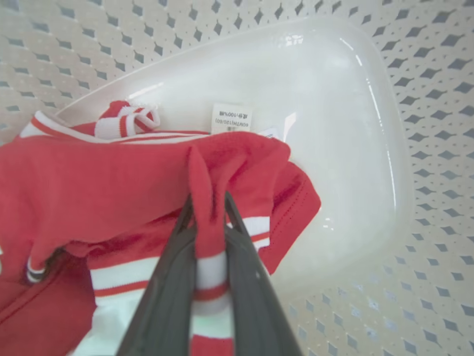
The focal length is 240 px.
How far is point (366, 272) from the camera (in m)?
0.161
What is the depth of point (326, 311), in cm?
15.3
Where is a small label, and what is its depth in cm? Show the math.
Location: (231, 115)
Opposite edges: (212, 118), (251, 120)
Apparent size = sqrt((251 - 212)^2 + (120 - 118)^2) = 39 px
Real size ≈ 3.2 cm
Distance from the camera = focal length * real size / apparent size = 240 * 3.2 / 39 = 19.7 cm
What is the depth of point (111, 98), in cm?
18.8
